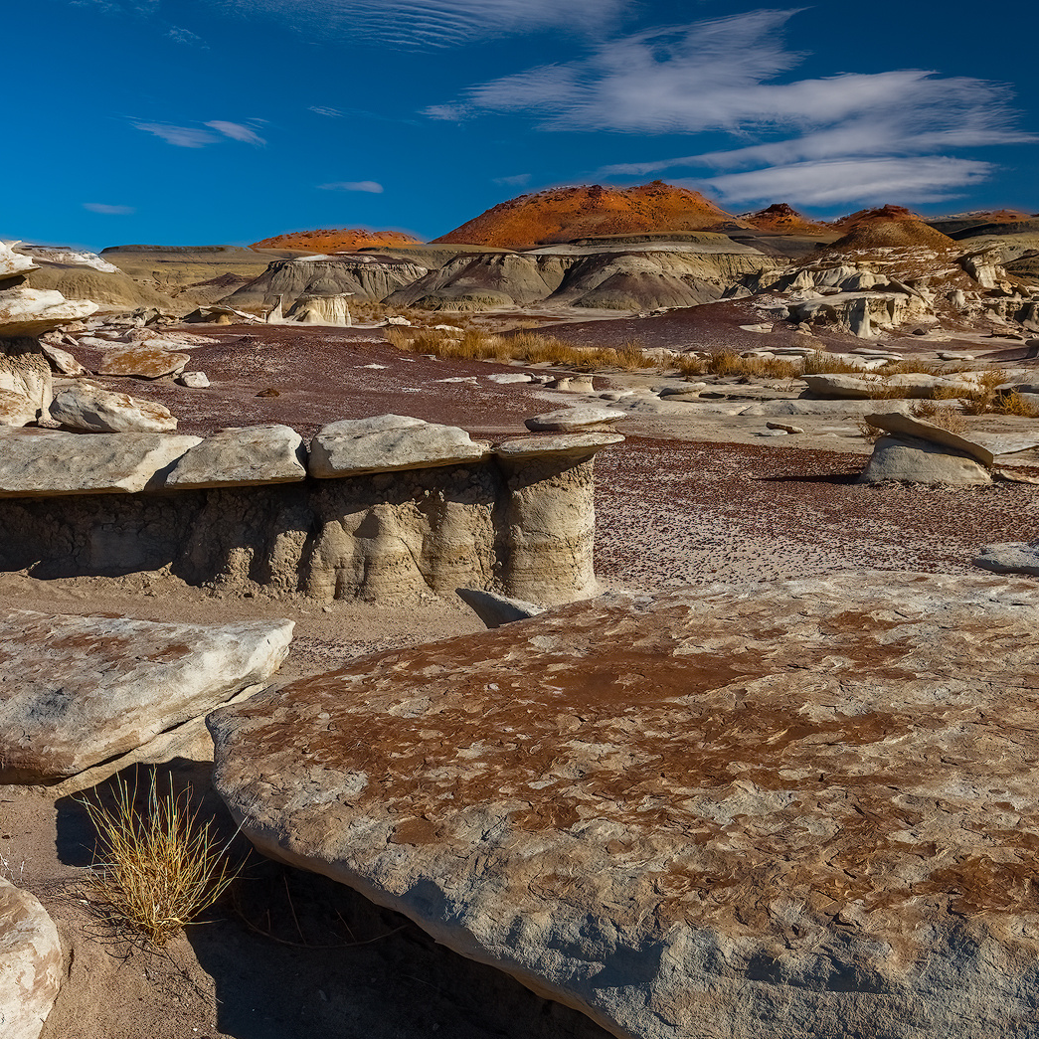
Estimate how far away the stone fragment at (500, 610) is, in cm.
442.6
